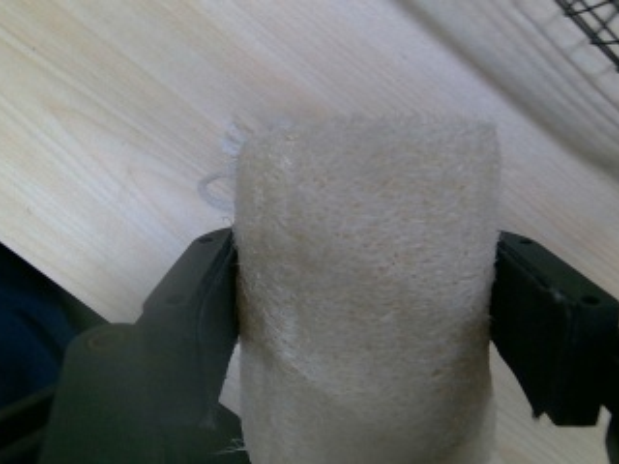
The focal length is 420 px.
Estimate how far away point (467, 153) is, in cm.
7.6
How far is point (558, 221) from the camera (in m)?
0.157
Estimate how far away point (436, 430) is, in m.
0.083
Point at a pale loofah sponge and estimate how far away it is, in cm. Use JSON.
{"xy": [366, 194], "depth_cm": 7.6}
